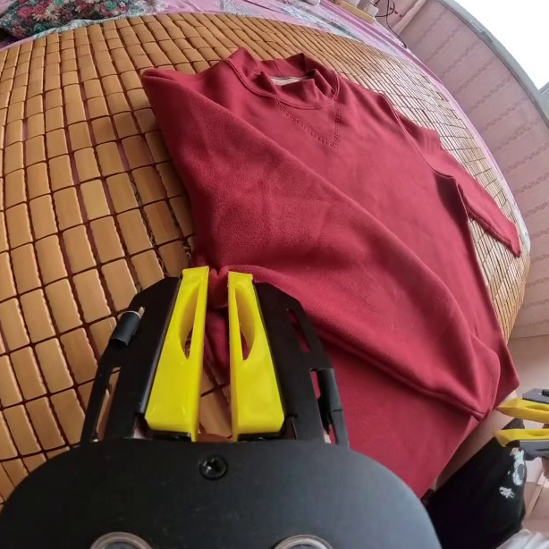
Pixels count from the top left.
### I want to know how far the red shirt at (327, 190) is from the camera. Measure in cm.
24.4 centimeters

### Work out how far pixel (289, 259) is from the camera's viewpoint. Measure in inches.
8.4 inches

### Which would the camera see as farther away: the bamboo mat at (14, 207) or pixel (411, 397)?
pixel (411, 397)

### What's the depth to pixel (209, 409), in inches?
6.8 inches

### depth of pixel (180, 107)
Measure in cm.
18.9 centimeters

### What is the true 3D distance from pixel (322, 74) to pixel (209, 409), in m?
0.476 meters

